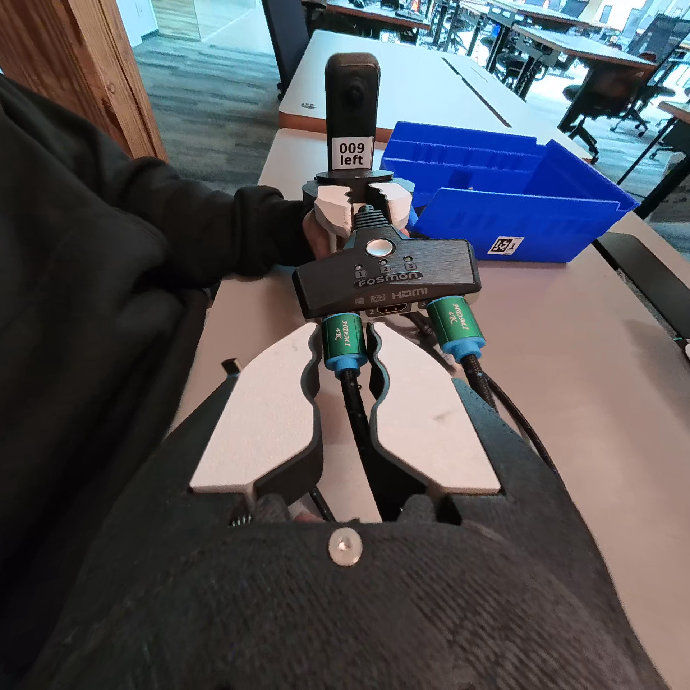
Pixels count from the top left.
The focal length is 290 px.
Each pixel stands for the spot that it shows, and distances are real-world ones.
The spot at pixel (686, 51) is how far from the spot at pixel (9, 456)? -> It's about 631.8 cm.
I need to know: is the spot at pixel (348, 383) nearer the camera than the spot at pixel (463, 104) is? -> Yes.
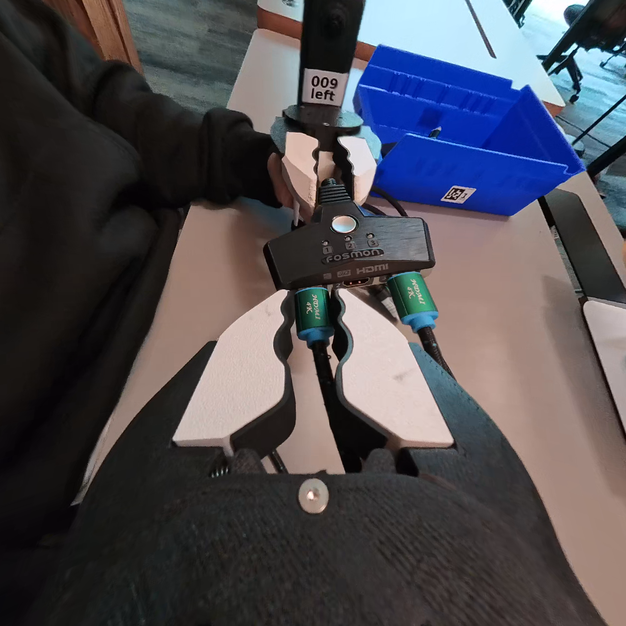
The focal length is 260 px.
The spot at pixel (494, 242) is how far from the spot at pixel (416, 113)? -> It's about 26.6 cm.
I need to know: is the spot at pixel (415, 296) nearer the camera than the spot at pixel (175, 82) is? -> Yes.
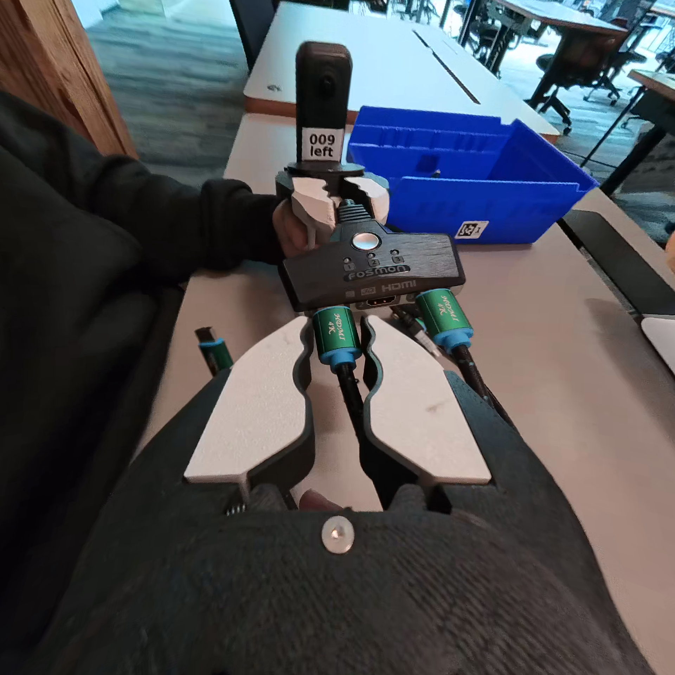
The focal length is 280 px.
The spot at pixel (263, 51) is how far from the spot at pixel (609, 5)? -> It's about 398.6 cm.
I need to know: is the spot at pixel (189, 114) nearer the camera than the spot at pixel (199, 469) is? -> No.
